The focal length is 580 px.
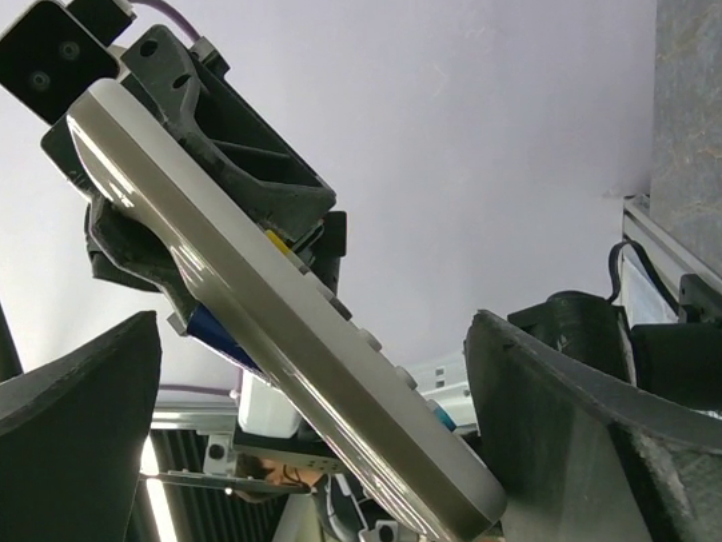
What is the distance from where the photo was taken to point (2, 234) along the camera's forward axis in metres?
0.836

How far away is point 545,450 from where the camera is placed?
10.0cm

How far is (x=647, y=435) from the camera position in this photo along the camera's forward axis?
0.073 m

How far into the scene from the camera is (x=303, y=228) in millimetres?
197

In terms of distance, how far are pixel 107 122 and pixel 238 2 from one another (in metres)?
0.629

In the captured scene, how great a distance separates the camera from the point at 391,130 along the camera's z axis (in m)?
0.701

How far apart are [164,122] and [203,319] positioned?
0.083 m

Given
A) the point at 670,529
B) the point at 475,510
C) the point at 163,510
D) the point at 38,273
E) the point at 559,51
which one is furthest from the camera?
the point at 163,510

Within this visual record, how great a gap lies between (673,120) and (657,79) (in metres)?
0.055

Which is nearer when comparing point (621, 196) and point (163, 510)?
point (621, 196)

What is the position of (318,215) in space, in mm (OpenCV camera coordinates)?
(-15, -19, 200)

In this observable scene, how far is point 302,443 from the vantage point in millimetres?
531

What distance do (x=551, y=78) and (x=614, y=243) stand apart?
0.697 feet

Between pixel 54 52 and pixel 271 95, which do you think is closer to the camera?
pixel 54 52

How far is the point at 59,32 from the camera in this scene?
22.7 cm

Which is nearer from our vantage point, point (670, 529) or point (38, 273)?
point (670, 529)

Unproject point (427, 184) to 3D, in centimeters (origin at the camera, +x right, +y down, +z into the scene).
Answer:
(8.0, -10.7, 71.8)

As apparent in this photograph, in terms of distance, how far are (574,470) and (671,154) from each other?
530 mm

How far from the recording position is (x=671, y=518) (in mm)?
66

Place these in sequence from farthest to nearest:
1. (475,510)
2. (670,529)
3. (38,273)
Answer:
(38,273)
(475,510)
(670,529)

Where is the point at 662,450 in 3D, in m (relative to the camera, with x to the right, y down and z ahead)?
(0.034, 0.020, 0.068)

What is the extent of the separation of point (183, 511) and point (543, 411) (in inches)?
149.20

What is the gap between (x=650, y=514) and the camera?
7.0cm
